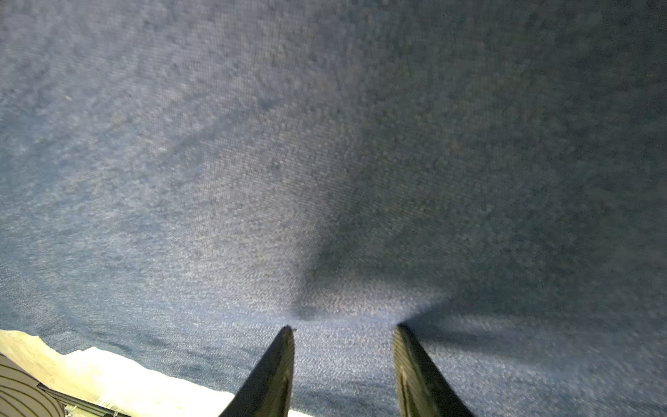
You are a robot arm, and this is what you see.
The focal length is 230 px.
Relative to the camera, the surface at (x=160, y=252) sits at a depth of 10.6 cm.
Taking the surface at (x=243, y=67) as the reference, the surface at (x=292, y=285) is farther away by 3.9 cm.
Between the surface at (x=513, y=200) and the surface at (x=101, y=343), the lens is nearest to the surface at (x=513, y=200).
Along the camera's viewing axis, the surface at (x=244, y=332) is 13.2 cm out.
